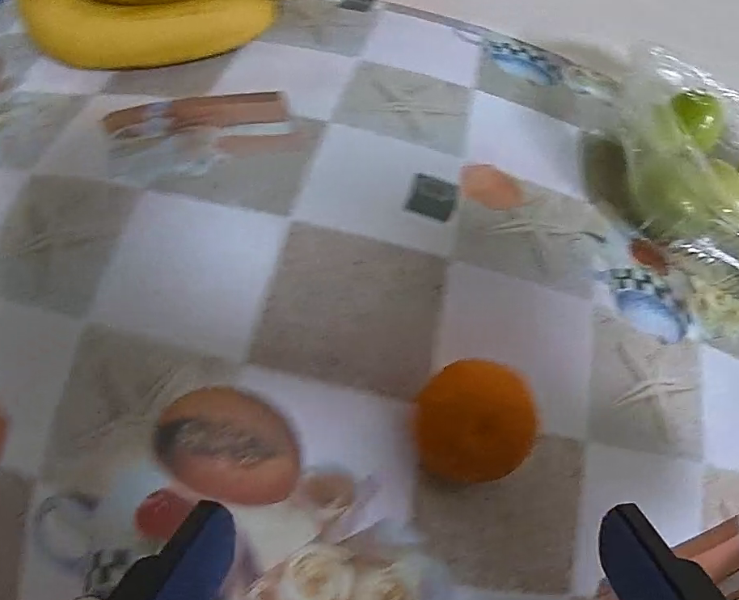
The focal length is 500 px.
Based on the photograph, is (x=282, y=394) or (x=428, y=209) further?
(x=428, y=209)

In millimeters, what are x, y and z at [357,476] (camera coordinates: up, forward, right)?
(-60, 162, -5)

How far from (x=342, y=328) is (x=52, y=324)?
11.6 centimetres

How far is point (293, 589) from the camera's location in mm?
141

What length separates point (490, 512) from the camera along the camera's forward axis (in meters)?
0.16

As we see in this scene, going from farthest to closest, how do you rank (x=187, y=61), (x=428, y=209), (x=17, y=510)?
(x=187, y=61), (x=428, y=209), (x=17, y=510)

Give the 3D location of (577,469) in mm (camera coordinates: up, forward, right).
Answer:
(-65, 173, 81)

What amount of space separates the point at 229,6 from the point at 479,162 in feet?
0.52

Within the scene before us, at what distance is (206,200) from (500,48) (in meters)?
0.21

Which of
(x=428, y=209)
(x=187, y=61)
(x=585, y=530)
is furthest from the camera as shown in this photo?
(x=187, y=61)

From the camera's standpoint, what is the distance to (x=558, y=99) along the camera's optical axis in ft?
0.91

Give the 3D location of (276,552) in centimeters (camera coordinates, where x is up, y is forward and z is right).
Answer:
(-8.2, 14.6, -3.2)

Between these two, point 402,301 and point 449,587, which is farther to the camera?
point 402,301

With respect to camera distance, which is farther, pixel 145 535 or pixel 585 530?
pixel 585 530

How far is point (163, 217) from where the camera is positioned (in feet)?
0.64

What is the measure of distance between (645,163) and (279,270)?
0.18 meters

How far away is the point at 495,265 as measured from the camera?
0.21 meters

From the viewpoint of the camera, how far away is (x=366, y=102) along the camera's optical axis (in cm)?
24.3

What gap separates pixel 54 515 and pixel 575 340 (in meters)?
0.22

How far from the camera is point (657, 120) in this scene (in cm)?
21.1

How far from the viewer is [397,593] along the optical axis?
0.14 metres

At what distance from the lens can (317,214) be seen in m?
0.20

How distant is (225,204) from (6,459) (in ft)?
0.44
